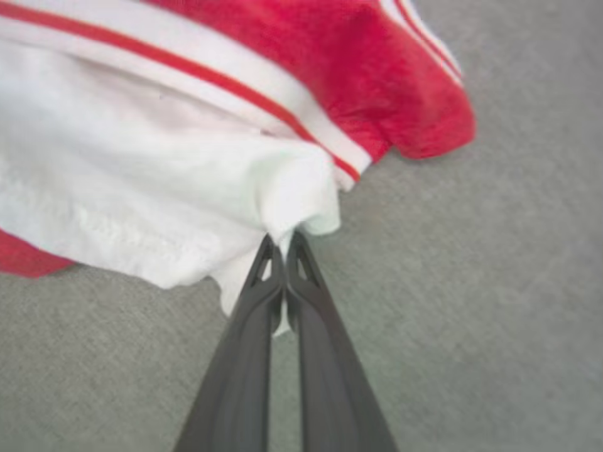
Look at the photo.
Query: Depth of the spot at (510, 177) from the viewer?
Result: approx. 140 millimeters
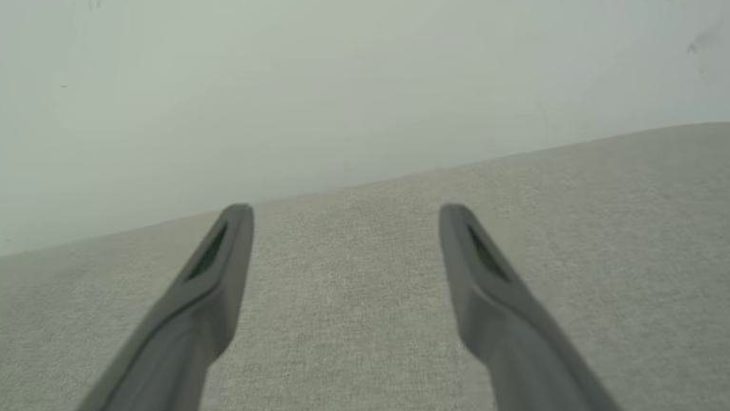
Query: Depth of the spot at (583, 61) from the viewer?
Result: approx. 602 millimeters
